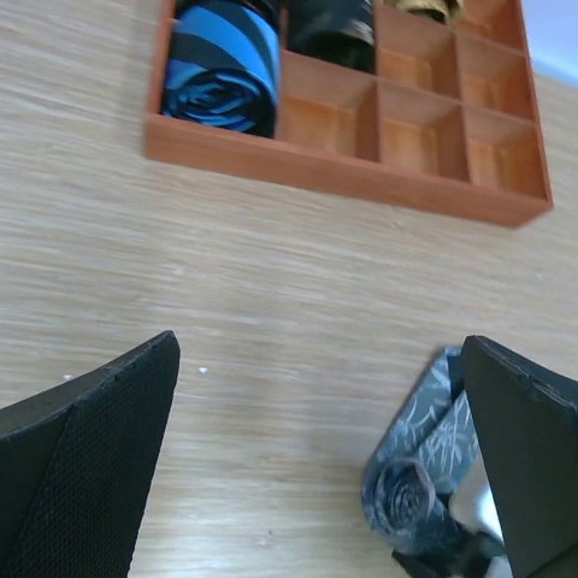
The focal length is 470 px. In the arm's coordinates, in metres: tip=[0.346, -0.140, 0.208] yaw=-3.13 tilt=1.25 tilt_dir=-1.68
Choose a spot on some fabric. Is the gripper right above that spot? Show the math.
Fabric: pixel (329, 30)
Spot straight below the gripper: (226, 411)
Gap right in the image ≈ 0.042 m
Gap up in the image ≈ 0.272 m
Image right, in the arm's axes = (cos(yaw), sin(yaw)) = (cos(-3.13), sin(-3.13)) = (-1.000, -0.012)
Image up, in the arm's axes = (-sin(yaw), cos(yaw)) = (0.012, -1.000)
Move = gap right * image right + gap up * image up = 0.042 * (-1.000, -0.012) + 0.272 * (0.012, -1.000) = (-0.039, -0.273) m
New position = tip + move = (0.346, -0.140) + (-0.039, -0.273) = (0.307, -0.413) m
Length of the move = sqrt((-0.039)^2 + (-0.273)^2) = 0.276 m
Lined up (within 0.02 m)? 0.276 >= 0.02, so no
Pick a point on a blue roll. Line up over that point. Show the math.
Blue roll: pixel (222, 78)
Spot straight below the gripper: (226, 411)
Gap right in the image ≈ -0.031 m
Gap up in the image ≈ 0.206 m
Image right, in the arm's axes = (cos(yaw), sin(yaw)) = (cos(-3.13), sin(-3.13)) = (-1.000, -0.012)
Image up, in the arm's axes = (-sin(yaw), cos(yaw)) = (0.012, -1.000)
Move = gap right * image right + gap up * image up = -0.031 * (-1.000, -0.012) + 0.206 * (0.012, -1.000) = (0.033, -0.206) m
New position = tip + move = (0.346, -0.140) + (0.033, -0.206) = (0.379, -0.346) m
Length of the move = sqrt(0.033^2 + (-0.206)^2) = 0.209 m
Lined up to begin with (within 0.02 m)? 0.209 >= 0.02, so no
